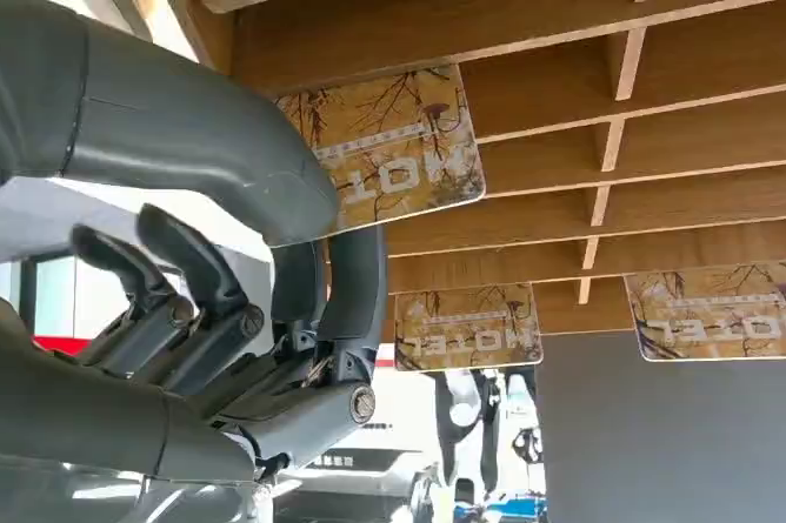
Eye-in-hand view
Prompt: Need to know how long the yellow-brown patterned card seen at (464, 328) is before moving on. Report lengths in m. No need to be exact.
Response: 0.05

Prompt: Set the gripper width for the yellow-brown patterned card seen at (464, 328): how wide is it (m)? No need to be exact.
Response: 0.03

Prompt: Find the distance between the yellow-brown patterned card seen at (464, 328) and the camera. Report lengths in m. No need to be exact.
Response: 0.19

